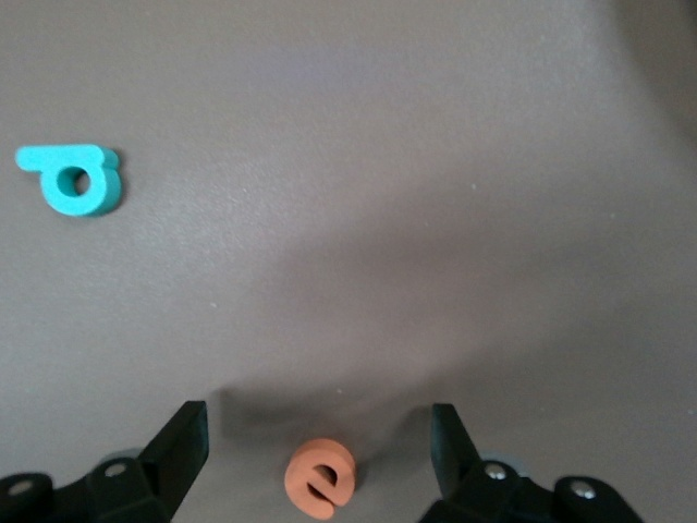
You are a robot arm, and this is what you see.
The point at (482, 208) appears at a camera distance of 14.7 cm.
The point at (616, 317) appears at a camera distance of 14.7 cm.
The point at (260, 354) appears at a camera distance of 15.5 cm.
